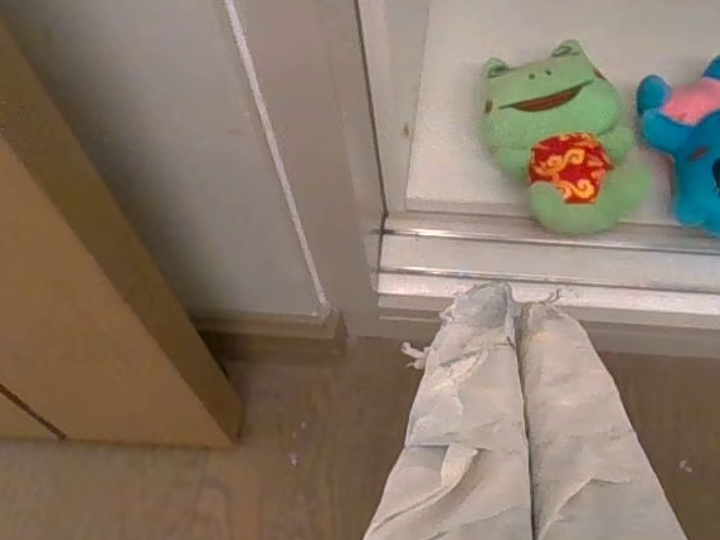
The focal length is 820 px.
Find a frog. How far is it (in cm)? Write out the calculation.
Position in the image: (555, 131)
Endpoints: (528, 63), (598, 232)
Apparent size = sqrt((598 - 528)^2 + (232 - 63)^2) = 183 px
Real size ≈ 16.8 cm
Depth = focal length * real size / apparent size = 820 * 16.8 / 183 = 75.3 cm
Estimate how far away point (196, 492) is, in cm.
74.5
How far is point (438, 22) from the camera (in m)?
0.873
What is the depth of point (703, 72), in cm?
83.3
